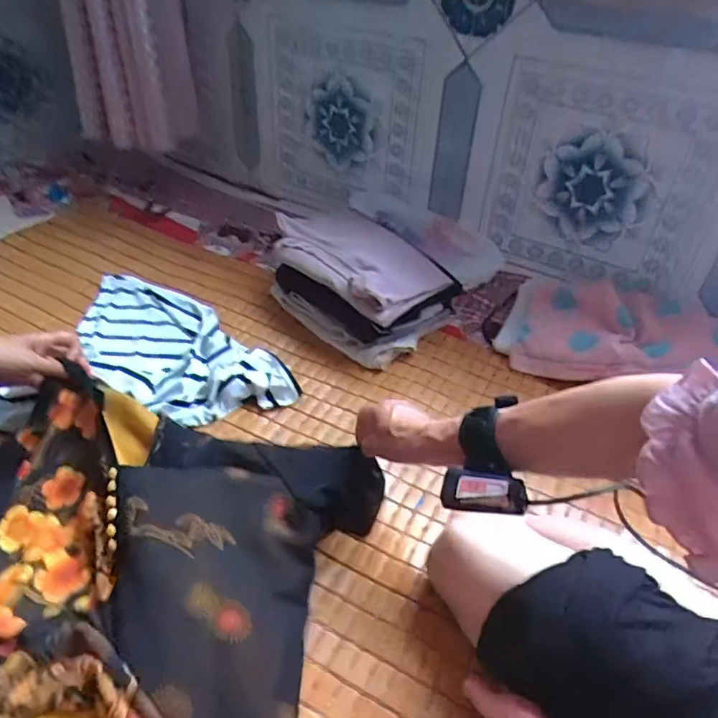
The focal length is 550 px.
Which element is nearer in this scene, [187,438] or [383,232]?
[187,438]

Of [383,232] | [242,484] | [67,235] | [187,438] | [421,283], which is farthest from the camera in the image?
[67,235]

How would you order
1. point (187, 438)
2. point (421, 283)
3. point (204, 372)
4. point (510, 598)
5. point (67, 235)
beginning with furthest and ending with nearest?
1. point (67, 235)
2. point (421, 283)
3. point (204, 372)
4. point (187, 438)
5. point (510, 598)

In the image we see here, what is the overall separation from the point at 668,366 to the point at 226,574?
666 mm

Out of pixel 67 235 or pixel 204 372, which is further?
pixel 67 235

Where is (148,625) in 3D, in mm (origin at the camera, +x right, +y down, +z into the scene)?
(-193, 244, 506)

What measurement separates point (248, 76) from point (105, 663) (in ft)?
3.73

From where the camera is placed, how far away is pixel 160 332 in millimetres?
930

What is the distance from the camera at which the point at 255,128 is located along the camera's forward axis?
124.0 centimetres

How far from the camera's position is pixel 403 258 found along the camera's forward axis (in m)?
0.95

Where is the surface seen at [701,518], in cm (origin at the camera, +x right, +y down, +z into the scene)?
(21.4, 10.0, 34.5)

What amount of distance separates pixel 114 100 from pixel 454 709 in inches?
51.20

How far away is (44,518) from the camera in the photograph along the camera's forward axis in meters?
0.62

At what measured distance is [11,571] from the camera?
0.56 metres

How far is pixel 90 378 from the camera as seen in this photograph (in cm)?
72.2

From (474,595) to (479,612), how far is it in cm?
1.6

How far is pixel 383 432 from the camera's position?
1.861ft

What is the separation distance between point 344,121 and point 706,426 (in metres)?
0.95

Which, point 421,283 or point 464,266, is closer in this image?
point 421,283

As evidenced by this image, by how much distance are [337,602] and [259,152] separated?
101.7cm

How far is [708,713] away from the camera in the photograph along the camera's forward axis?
0.39m

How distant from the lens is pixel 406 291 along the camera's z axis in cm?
86.4

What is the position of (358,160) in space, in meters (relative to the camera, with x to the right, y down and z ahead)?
(-0.001, -0.402, 1.119)
